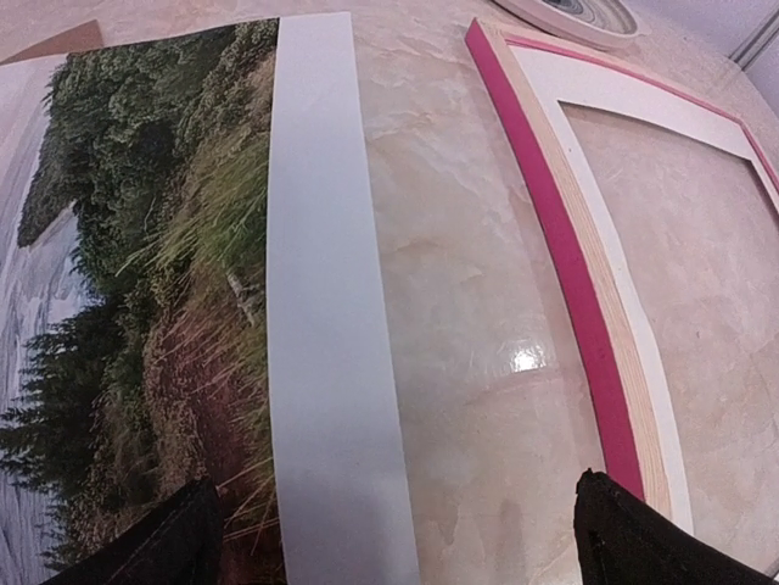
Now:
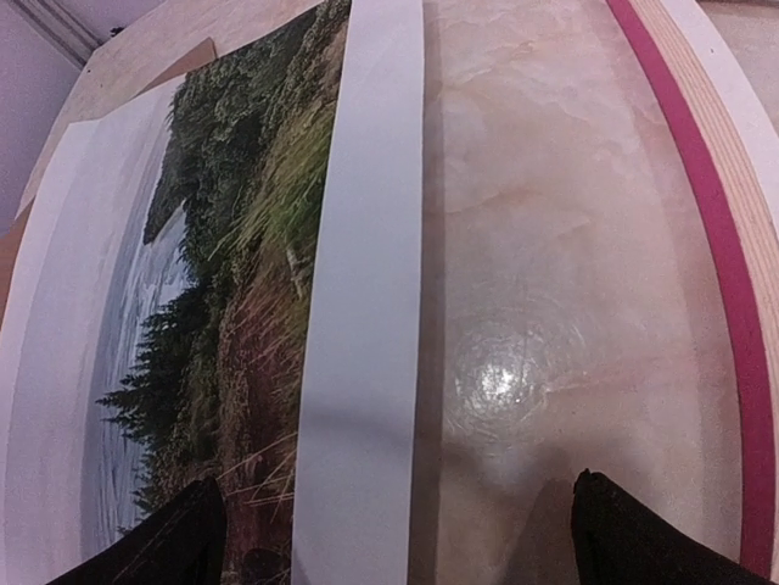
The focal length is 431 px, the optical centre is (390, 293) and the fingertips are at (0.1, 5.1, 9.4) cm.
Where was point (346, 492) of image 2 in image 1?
[340, 504]
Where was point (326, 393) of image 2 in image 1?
[302, 416]
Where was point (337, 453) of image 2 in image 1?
[324, 471]
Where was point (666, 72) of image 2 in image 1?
[542, 164]
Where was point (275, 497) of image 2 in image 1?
[253, 527]
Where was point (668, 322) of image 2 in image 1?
[541, 348]
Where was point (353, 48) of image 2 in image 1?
[283, 83]
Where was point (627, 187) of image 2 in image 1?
[506, 248]
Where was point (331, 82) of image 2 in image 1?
[261, 111]
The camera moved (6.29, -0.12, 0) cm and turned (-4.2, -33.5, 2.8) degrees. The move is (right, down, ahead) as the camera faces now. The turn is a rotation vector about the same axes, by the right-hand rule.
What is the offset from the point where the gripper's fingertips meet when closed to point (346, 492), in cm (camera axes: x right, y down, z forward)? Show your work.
Same point in image 1: (340, 504)
Lens distortion: large, but it has little effect on this depth
Without the rotation = (340, 504) rotated by (4.2, 33.5, -2.8) degrees = (617, 483)
Disparity in x = 617 − 346 = 271 px
Pixels from centre = 617 − 390 = 227 px
Depth = (focal length × move right − pixels from centre × move ahead) / disparity = (431 × 6.29 − 227 × 0) / 271 = (2710.99 − 0) / 271 = 2710.99 / 271 = 10.0 cm
Right of the camera ≈ -1.1 cm
Down from the camera ≈ 5.0 cm
Offset = (right, down, depth) − fingertips = (-1.1, 5.0, 10.0) − (0.1, 5.1, 9.4) = (-1.2, -0.1, 0.6) cm
Would the fingertips close on that exact spot? maybe
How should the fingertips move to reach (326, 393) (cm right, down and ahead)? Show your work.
Same point in image 1: (302, 416)
Lens distortion: small
Without the rotation = (302, 416) rotated by (4.2, 33.5, -2.8) degrees = (569, 386)
Disparity in x = 569 − 326 = 243 px
Pixels from centre = 569 − 390 = 179 px
Depth = (focal length × move right − pixels from centre × move ahead) / disparity = (431 × 6.29 − 179 × 0) / 243 = (2710.99 − 0) / 243 = 2710.99 / 243 = 11.2 cm
Right of the camera = (x − centre x) × depth / focal length = (326 − 390) × 11.2 / 431 = -1.7 cm
Down from the camera = (y − centre y) × depth / focal length = (393 − 293) × 11.2 / 431 = 2.6 cm
Offset = (right, down, depth) − fingertips = (-1.7, 2.6, 11.2) − (0.1, 5.1, 9.4) = (-1.8, -2.5, 1.8) cm
Would the fingertips close on that exact spot? no
